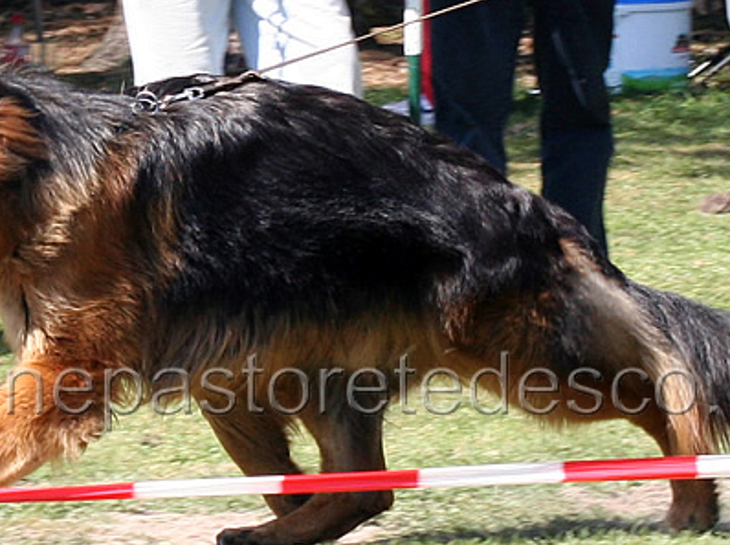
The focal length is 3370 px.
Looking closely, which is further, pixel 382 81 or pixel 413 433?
pixel 382 81

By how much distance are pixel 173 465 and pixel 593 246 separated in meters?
1.94

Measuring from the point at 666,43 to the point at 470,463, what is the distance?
13.3 m

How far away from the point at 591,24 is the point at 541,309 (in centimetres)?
313

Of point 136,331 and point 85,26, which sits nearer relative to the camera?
point 136,331

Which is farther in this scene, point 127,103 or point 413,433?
point 413,433

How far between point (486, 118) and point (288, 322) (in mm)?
3094

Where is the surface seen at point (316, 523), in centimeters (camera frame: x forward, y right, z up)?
(914, -13, -68)

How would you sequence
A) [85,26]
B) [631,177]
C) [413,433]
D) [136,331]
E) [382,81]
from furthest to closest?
[85,26], [382,81], [631,177], [413,433], [136,331]

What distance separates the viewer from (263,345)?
8737mm

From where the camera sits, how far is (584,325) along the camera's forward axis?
8867 millimetres

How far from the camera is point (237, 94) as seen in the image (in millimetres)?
8889

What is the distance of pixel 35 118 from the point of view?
8.50 m

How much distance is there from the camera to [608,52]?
11.9m

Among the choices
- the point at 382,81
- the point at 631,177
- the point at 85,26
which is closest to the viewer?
the point at 631,177

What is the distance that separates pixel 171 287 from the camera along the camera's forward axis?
851 centimetres

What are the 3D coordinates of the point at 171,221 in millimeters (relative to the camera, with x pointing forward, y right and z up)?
(8500, -488, 130)

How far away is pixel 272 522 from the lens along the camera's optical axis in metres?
9.05

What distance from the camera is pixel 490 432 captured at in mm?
11111

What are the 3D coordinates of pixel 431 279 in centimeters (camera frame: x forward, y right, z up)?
(868, 17, -2)

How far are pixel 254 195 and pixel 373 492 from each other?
1123mm

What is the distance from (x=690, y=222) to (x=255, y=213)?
8.52 meters

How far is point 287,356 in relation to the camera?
8.86 meters
